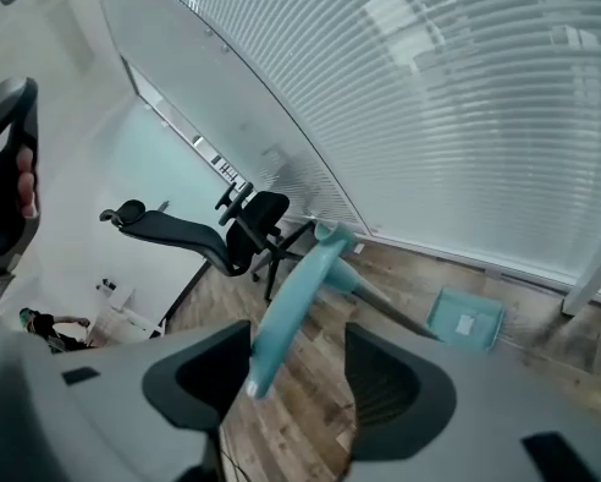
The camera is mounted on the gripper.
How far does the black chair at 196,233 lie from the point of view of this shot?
98.1 cm
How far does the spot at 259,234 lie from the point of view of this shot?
89.2 cm
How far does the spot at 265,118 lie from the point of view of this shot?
68.2 cm
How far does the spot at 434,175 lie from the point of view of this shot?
45.4 cm
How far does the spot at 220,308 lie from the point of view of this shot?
152.2 cm
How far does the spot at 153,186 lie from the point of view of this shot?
183.6 cm
